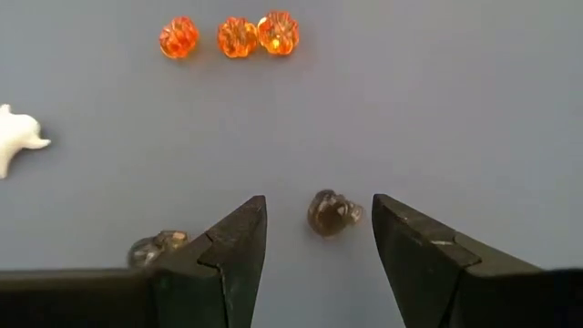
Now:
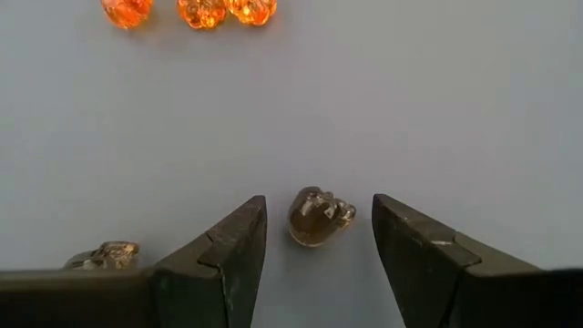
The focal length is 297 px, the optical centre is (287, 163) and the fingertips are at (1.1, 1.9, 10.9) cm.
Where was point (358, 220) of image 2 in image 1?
[364, 218]
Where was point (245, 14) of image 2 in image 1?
[274, 45]
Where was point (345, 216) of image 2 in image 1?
[354, 214]
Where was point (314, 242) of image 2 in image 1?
[329, 235]
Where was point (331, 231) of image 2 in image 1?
[342, 226]
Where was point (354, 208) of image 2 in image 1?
[361, 207]
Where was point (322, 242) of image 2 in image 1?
[335, 235]
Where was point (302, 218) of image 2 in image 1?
[319, 215]
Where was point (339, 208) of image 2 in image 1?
[349, 207]
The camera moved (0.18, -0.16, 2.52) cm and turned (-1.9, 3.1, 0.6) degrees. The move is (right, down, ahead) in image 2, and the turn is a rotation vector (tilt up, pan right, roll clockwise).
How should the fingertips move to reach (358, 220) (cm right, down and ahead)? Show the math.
In image 1: (364, 218)
Lens distortion: small
With the camera's turn undone = (364, 218) rotated by (1.9, -3.1, -0.6) degrees = (347, 207)
Disparity in y = 207 − 220 = -13 px
Pixels from centre = 207 − 163 = 44 px
Depth = (focal length × move down − pixels from centre × move ahead) / disparity = (297 × (-0.16) − 44 × 2.52) / (-13) = (-47.52 − 110.88) / (-13) = -158.4 / (-13) = 12.2 cm
Right of the camera = (x − centre x) × depth / focal length = (358 − 287) × 12.2 / 297 = 2.9 cm
Down from the camera = (y − centre y) × depth / focal length = (220 − 163) × 12.2 / 297 = 2.3 cm
From the fingertips = (right, down, depth) − fingertips = (2.9, 2.3, 12.2) − (1.1, 1.9, 10.9) = (1.8, 0.4, 1.3) cm
Between the fingers? maybe
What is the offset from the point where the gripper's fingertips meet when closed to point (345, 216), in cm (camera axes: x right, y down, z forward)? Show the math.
In image 1: (354, 214)
Lens distortion: small
With the camera's turn undone = (354, 214) rotated by (1.9, -3.1, -0.6) degrees = (337, 203)
Disparity in y = 203 − 216 = -13 px
Pixels from centre = 203 − 163 = 40 px
Depth = (focal length × move down − pixels from centre × move ahead) / disparity = (297 × (-0.16) − 40 × 2.52) / (-13) = (-47.52 − 100.8) / (-13) = -148.32 / (-13) = 11.4 cm
Right of the camera = (x − centre x) × depth / focal length = (345 − 287) × 11.4 / 297 = 2.2 cm
Down from the camera = (y − centre y) × depth / focal length = (216 − 163) × 11.4 / 297 = 2.0 cm
From the fingertips = (right, down, depth) − fingertips = (2.2, 2.0, 11.4) − (1.1, 1.9, 10.9) = (1.1, 0.1, 0.5) cm
Between the fingers? yes
